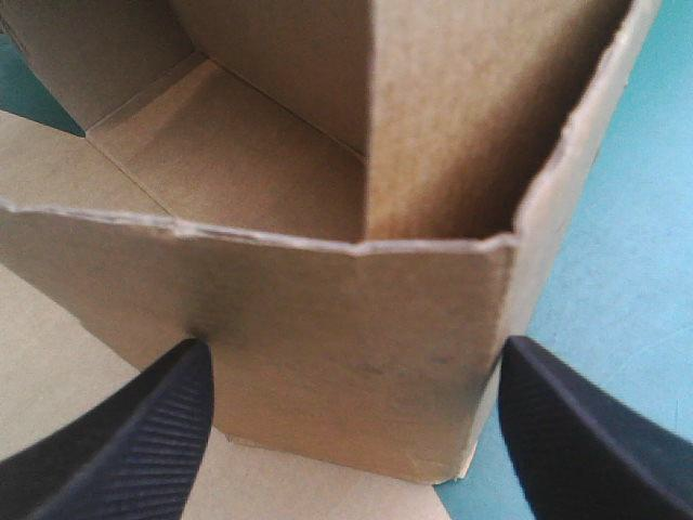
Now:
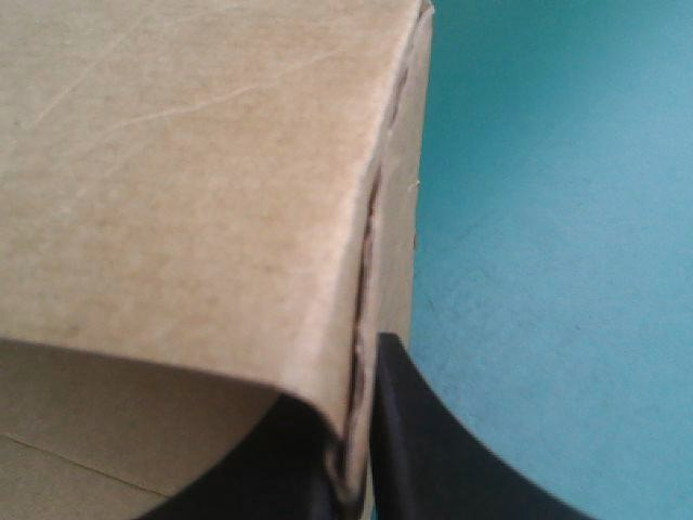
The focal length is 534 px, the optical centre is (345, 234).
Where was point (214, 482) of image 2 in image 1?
on the gripper
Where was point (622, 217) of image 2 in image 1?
out of view
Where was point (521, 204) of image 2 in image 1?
[621, 166]
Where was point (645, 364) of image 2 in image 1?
out of view
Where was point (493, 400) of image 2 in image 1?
[599, 378]
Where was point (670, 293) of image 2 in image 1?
out of view
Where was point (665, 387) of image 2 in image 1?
out of view
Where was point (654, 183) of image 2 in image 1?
out of view
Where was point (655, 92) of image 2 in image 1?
out of view
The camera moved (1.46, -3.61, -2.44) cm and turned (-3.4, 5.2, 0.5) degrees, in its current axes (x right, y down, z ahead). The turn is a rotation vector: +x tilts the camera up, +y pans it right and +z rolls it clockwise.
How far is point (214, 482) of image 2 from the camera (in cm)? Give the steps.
In image 1: it moves with the camera, so can't triangulate
Depth by eye ≈ 6.6 cm
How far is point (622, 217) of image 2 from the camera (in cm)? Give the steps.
In image 1: out of view, so can't triangulate
Depth by eye ≈ 31.5 cm
